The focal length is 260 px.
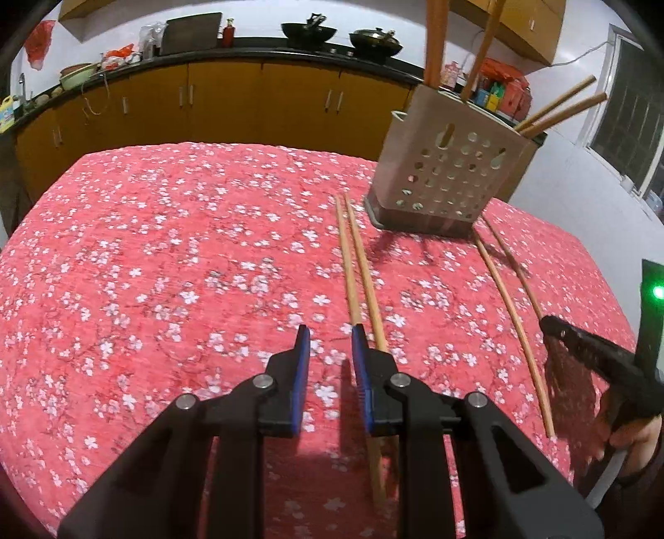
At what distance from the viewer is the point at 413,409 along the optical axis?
0.215 ft

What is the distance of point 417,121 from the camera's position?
6.39 inches

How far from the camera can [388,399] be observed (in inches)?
2.88

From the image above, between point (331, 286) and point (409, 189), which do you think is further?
point (409, 189)

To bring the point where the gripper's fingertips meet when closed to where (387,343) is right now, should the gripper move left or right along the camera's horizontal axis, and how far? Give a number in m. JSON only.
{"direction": "right", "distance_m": 0.038}

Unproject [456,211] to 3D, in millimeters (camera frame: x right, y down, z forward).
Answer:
(131, -62, 240)

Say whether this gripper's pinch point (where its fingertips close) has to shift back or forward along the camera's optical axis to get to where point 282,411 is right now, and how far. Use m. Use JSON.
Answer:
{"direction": "back", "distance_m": 0.063}

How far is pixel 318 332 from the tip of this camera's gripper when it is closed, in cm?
2.9

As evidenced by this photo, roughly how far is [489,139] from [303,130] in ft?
3.97

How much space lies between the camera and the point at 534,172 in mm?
1352

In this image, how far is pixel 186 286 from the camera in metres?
0.16

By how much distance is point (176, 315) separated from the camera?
0.14m

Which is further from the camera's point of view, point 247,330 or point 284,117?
point 284,117

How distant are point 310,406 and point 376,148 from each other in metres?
1.42

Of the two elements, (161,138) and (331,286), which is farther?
(161,138)

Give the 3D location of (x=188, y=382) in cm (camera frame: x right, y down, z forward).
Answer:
(-8.0, 6.3, 11.6)

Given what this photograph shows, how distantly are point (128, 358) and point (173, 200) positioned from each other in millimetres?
162

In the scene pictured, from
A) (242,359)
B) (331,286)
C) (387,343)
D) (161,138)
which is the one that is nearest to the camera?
(242,359)

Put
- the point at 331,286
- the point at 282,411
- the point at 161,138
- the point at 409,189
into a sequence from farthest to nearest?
the point at 161,138 > the point at 409,189 > the point at 331,286 > the point at 282,411

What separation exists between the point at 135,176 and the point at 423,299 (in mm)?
344

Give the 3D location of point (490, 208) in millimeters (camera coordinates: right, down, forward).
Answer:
(269, -104, 360)

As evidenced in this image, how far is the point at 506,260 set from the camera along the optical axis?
0.27 m

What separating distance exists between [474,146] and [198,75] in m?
1.30

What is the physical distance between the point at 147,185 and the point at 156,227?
0.09 meters

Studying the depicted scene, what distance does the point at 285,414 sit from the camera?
0.07 meters

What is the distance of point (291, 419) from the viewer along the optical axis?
6.4 cm

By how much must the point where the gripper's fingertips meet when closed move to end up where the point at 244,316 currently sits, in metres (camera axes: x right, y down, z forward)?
(-0.055, -0.006, 0.023)
